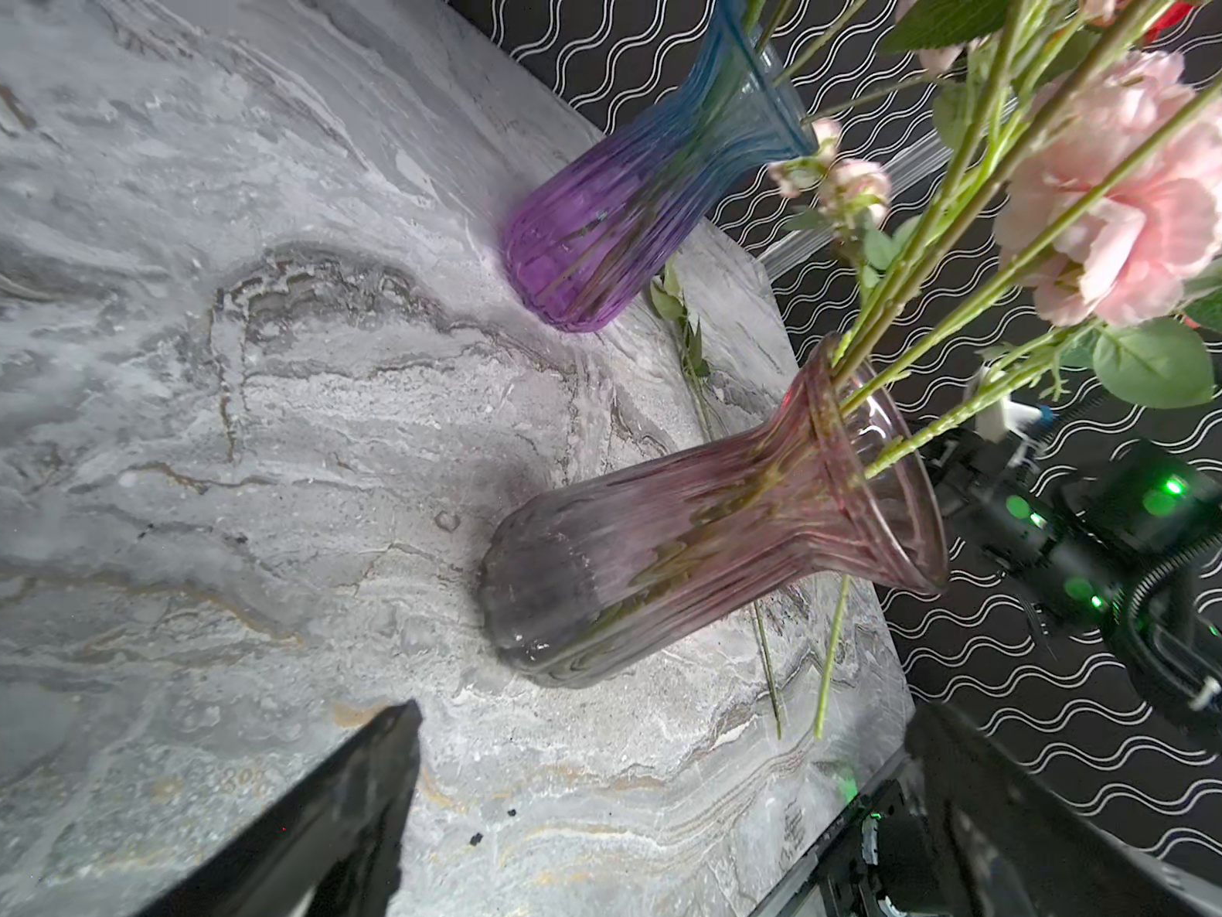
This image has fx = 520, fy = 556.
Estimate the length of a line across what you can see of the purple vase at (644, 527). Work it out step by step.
Actual span ~ 21.9 cm
Opposite edges: (481, 572), (916, 455)
Apparent span = sqrt((916 - 481)**2 + (572 - 455)**2) = 450 px
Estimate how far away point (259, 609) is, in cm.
20.6
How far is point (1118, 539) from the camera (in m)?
0.35
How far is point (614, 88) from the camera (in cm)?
61.3
